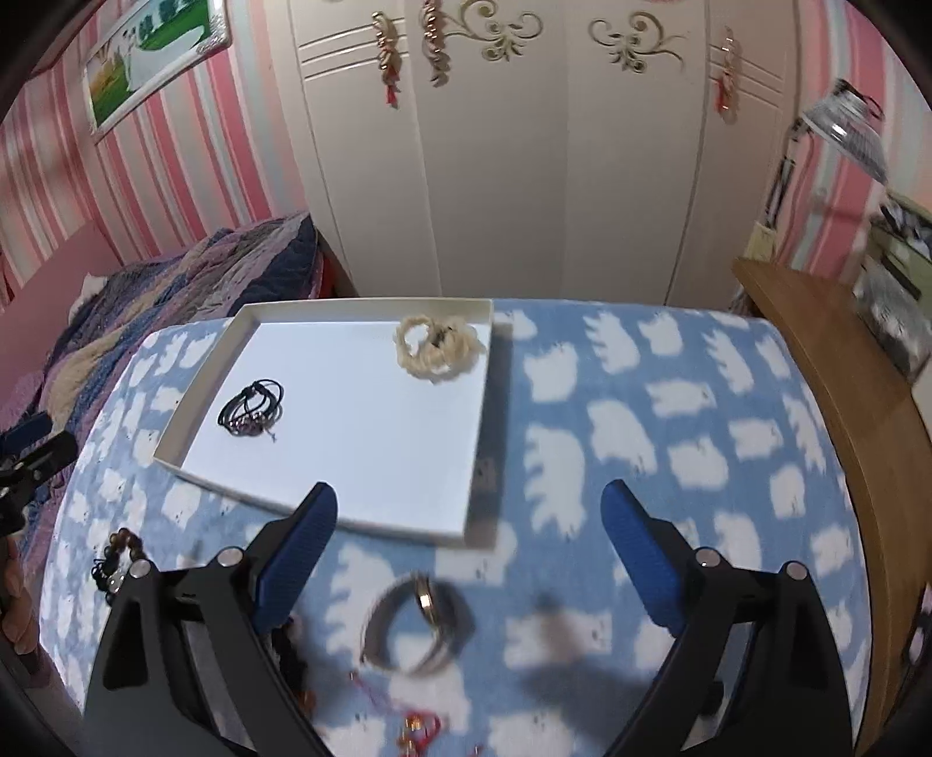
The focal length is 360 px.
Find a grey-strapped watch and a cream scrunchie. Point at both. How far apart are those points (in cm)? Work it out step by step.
Grey-strapped watch: at (380, 619), depth ≈ 21.6 cm
Cream scrunchie: at (451, 345), depth ≈ 35.8 cm
Gap in the image plane ≈ 21.6 cm
Depth gap = 35.8 - 21.6 = 14.2 cm
Straight-line distance = sqrt(gap in the image plane^2 + depth gap^2) = sqrt(21.6^2 + 14.2^2) = 25.8 cm
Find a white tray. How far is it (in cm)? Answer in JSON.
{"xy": [393, 440], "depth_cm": 32.3}
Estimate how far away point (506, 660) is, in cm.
19.8
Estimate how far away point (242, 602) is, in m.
0.06
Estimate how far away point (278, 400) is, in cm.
36.0
